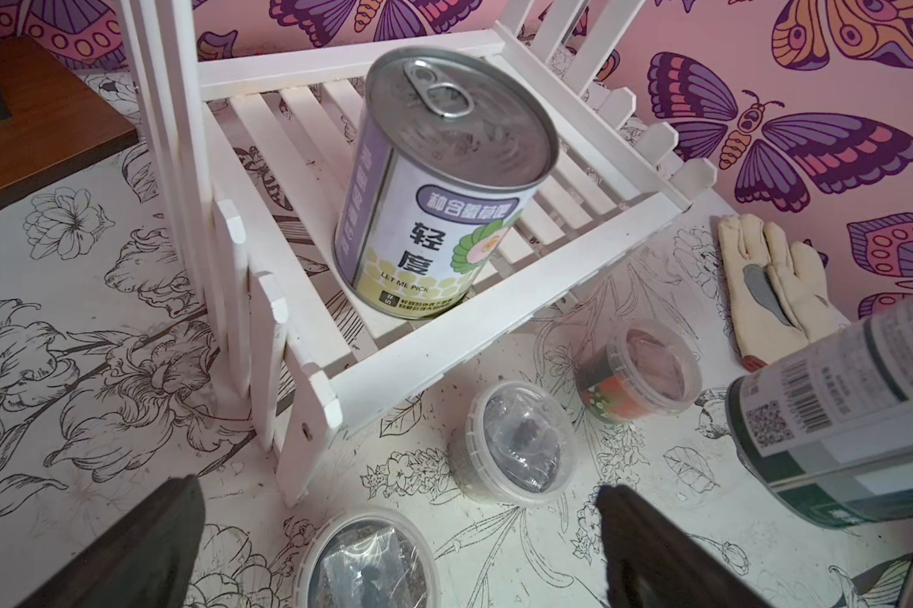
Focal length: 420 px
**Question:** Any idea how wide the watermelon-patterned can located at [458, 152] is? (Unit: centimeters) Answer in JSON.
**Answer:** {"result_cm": 6.4}

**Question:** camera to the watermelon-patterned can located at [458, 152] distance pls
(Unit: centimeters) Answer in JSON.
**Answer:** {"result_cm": 14.3}

